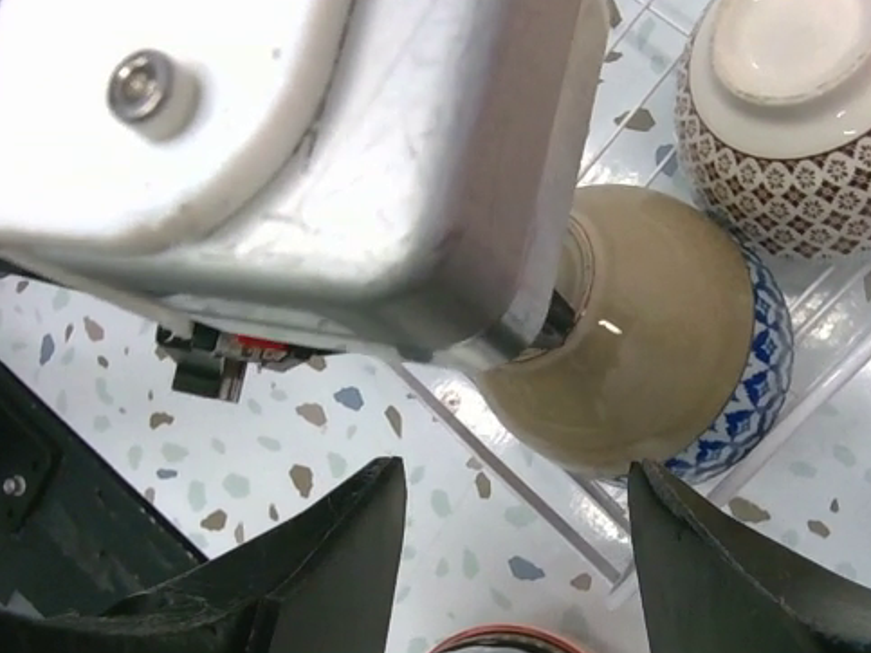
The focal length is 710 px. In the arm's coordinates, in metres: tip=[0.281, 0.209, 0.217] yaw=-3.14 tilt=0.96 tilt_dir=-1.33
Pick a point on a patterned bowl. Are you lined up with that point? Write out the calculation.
Patterned bowl: pixel (848, 78)
Spot straight below the gripper: (602, 454)
Error right in the picture ≈ 0.076 m
Error up in the picture ≈ 0.112 m
Picture right, in the arm's axes = (cos(yaw), sin(yaw)) = (cos(-3.14), sin(-3.14)) = (-1.000, -0.002)
Picture up, in the arm's axes = (-sin(yaw), cos(yaw)) = (0.002, -1.000)
Move = error right · picture right + error up · picture up = 0.076 · (-1.000, -0.002) + 0.112 · (0.002, -1.000) = (-0.076, -0.112) m
Target = tip + move = (0.281, 0.209) + (-0.076, -0.112) = (0.205, 0.097) m
Distance to move = √((-0.076)² + (-0.112)²) = 0.135 m
Lined up (within 0.02 m)? 0.135 ≥ 0.02, so no
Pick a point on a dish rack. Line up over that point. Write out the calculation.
Dish rack: pixel (655, 15)
Spot straight below the gripper: (602, 454)
Error right in the picture ≈ 0.004 m
Error up in the picture ≈ 0.208 m
Picture right, in the arm's axes = (cos(yaw), sin(yaw)) = (cos(-3.14), sin(-3.14)) = (-1.000, -0.002)
Picture up, in the arm's axes = (-sin(yaw), cos(yaw)) = (0.002, -1.000)
Move = error right · picture right + error up · picture up = 0.004 · (-1.000, -0.002) + 0.208 · (0.002, -1.000) = (-0.004, -0.208) m
Target = tip + move = (0.281, 0.209) + (-0.004, -0.208) = (0.277, 0.001) m
Distance to move = √((-0.004)² + (-0.208)²) = 0.208 m
Already lined up (within 0.02 m)? 0.208 ≥ 0.02, so no
